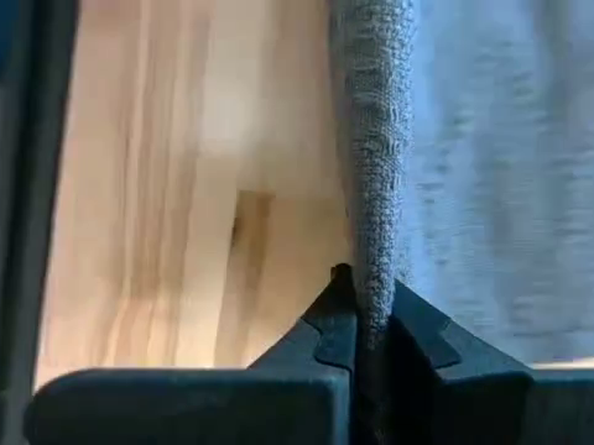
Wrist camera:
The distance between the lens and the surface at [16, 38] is 13 cm.
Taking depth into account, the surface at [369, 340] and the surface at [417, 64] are 11 cm apart.
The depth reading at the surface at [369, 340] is 8 cm.
